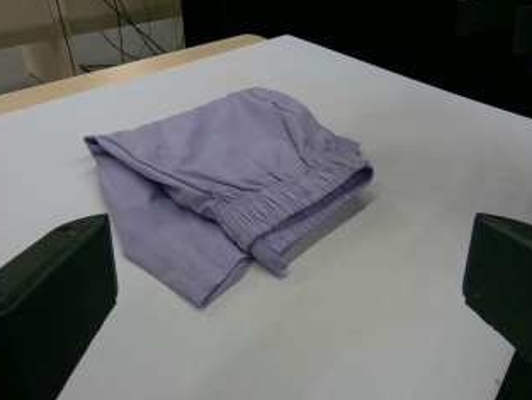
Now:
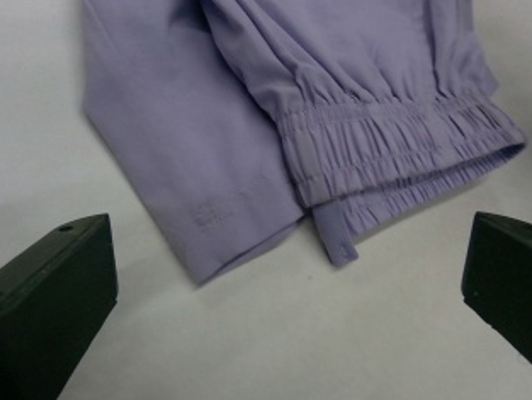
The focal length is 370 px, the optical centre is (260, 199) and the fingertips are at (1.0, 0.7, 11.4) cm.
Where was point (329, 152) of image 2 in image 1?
[244, 220]
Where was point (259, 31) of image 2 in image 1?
[188, 185]
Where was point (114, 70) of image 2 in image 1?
[132, 231]
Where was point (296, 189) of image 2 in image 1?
[237, 245]
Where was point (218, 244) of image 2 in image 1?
[203, 283]
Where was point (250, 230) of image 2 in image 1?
[218, 272]
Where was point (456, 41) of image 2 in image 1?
[309, 138]
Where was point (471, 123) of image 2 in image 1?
[330, 172]
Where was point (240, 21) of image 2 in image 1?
[177, 185]
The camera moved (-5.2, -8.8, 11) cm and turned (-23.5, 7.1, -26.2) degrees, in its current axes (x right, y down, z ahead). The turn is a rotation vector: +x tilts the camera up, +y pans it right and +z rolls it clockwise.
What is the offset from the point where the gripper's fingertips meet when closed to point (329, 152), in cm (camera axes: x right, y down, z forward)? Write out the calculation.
Same point in image 1: (244, 220)
Lens distortion: small
With the camera's turn undone = (244, 220) rotated by (23.5, -7.1, 26.2) degrees = (224, 46)
Shift in y = 46 − 152 = -106 px
Pixels from centre = 46 − 199 = -153 px
Depth = (focal length × move down − pixels from centre × move ahead) / shift = (370 × (-8.8) − (-153) × 11) / (-106) = (-3256 − (-1683)) / (-106) = -1573 / (-106) = 14.8 cm
Right of the camera = (x − centre x) × depth / focal length = (329 − 260) × 14.8 / 370 = 2.8 cm
Down from the camera = (y − centre y) × depth / focal length = (152 − 199) × 14.8 / 370 = -1.9 cm
From the fingertips = (right, down, depth) − fingertips = (2.8, -1.9, 14.8) − (1.0, 0.7, 11.4) = (1.8, -2.6, 3.4) cm
Would the fingertips close on that exact spot? no
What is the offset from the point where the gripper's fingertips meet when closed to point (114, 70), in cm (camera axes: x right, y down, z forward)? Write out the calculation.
Same point in image 1: (132, 231)
Lens distortion: small
With the camera's turn undone = (132, 231) rotated by (23.5, -7.1, 26.2) degrees = (102, -5)
Shift in y = -5 − 70 = -75 px
Pixels from centre = -5 − 199 = -204 px
Depth = (focal length × move down − pixels from centre × move ahead) / shift = (370 × (-8.8) − (-204) × 11) / (-75) = (-3256 − (-2244)) / (-75) = -1012 / (-75) = 13.5 cm
Right of the camera = (x − centre x) × depth / focal length = (114 − 260) × 13.5 / 370 = -5.3 cm
Down from the camera = (y − centre y) × depth / focal length = (70 − 199) × 13.5 / 370 = -4.7 cm
From the fingertips = (right, down, depth) − fingertips = (-5.3, -4.7, 13.5) − (1.0, 0.7, 11.4) = (-6.3, -5.4, 2.1) cm
Would the fingertips close on that exact spot? no
